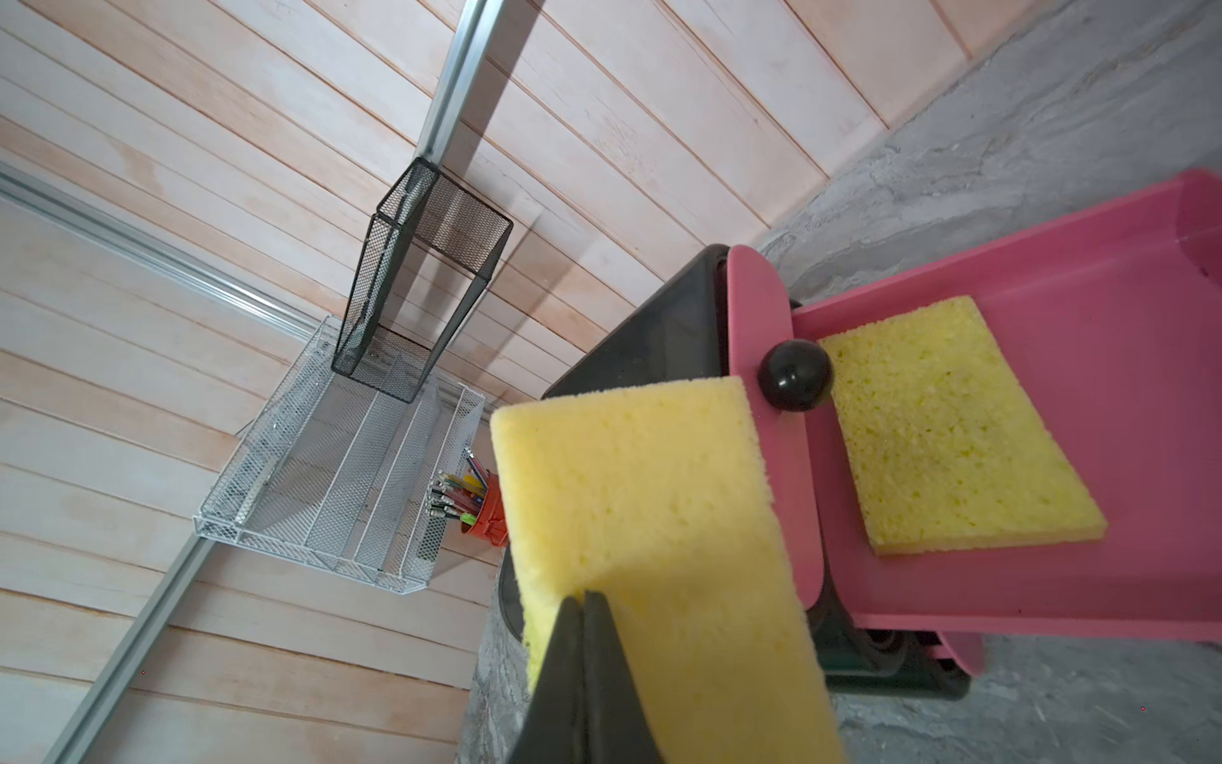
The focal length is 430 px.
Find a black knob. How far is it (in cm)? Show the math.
Position in the image: (795, 370)
Edge pixels: (795, 339), (795, 410)
Span in the image = 410 - 339 = 71 px
True span ≈ 3.0 cm
Distance = focal length × true span / span in the image = 430 × 3.0 / 71 = 18.2 cm
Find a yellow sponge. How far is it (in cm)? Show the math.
Position in the image: (965, 479)
Edge pixels: (928, 306), (991, 546)
Span in the image = √((991 - 928)² + (546 - 306)²) = 248 px
True span ≈ 11.9 cm
Distance = focal length × true span / span in the image = 430 × 11.9 / 248 = 20.6 cm
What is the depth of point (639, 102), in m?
0.48
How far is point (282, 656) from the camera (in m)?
0.60
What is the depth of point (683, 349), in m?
0.23
